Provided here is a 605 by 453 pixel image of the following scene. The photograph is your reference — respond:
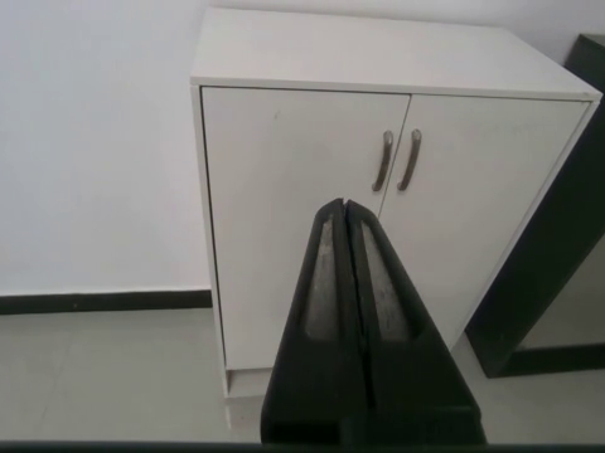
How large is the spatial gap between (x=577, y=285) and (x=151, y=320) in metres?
0.983

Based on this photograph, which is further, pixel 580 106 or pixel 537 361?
pixel 537 361

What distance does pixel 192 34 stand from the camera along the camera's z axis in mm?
671

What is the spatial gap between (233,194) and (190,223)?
434 millimetres

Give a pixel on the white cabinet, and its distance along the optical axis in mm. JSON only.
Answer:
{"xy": [382, 189], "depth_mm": 577}

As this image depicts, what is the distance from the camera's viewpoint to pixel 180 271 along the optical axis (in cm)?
104.4

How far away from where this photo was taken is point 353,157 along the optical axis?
532 mm

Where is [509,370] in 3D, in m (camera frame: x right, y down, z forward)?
(0.541, 0.377, 1.063)

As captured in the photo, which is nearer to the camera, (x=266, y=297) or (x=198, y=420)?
(x=266, y=297)

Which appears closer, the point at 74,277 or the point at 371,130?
the point at 371,130

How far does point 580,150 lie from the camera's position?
74.0 cm

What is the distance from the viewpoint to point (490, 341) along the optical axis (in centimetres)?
102.7

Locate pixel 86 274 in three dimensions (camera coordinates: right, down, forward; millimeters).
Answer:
(-524, 118, 1016)

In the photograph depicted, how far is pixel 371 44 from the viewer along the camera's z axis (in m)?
0.569

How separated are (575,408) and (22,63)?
4.669 feet

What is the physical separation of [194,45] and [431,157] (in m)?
0.426

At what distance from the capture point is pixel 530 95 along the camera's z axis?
50.8cm

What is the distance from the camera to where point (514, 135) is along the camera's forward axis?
546mm
